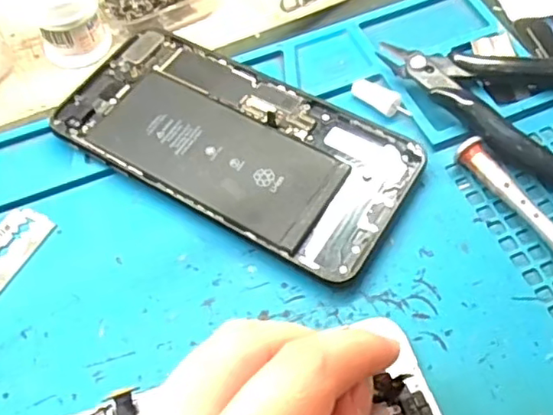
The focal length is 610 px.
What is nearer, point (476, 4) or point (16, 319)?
point (16, 319)

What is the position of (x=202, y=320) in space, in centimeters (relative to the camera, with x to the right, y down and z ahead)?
(-2.8, 4.3, 23.1)

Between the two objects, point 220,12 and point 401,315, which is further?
point 220,12

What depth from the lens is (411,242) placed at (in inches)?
9.61

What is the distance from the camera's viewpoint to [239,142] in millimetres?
265

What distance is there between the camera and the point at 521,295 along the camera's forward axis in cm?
22.9

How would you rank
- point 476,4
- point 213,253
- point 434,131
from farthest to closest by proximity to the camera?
point 476,4 > point 434,131 > point 213,253

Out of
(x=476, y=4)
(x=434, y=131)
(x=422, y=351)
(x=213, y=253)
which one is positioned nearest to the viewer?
(x=422, y=351)

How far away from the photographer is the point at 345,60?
0.968 ft

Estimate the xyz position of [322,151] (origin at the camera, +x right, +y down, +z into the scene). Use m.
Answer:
(0.020, -0.024, 0.262)

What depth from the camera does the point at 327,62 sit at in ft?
0.966

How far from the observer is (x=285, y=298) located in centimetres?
23.4

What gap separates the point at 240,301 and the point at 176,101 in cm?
10.0

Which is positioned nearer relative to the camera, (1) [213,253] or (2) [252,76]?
(1) [213,253]

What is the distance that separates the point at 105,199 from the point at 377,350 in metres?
0.137

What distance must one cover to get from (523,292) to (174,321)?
0.133 m

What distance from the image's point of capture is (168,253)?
0.247m

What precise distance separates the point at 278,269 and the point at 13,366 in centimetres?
10.5

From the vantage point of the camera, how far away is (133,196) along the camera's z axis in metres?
0.257

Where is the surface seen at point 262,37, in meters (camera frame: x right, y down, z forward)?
(-0.007, -0.086, 0.308)

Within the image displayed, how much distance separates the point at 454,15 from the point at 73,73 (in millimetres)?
196

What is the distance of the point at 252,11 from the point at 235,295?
164mm

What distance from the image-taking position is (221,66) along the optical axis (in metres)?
0.289
